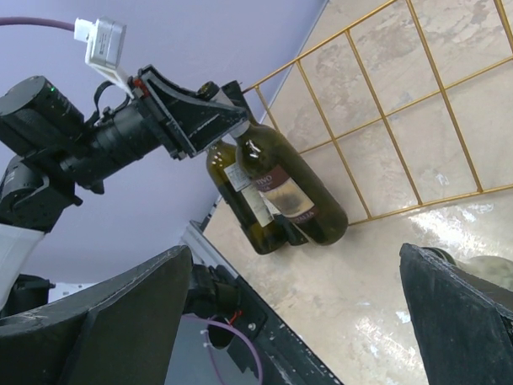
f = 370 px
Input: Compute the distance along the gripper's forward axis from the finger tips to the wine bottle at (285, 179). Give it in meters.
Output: Around 0.273 m.
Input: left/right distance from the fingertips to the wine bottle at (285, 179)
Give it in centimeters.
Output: 1.1 cm left.
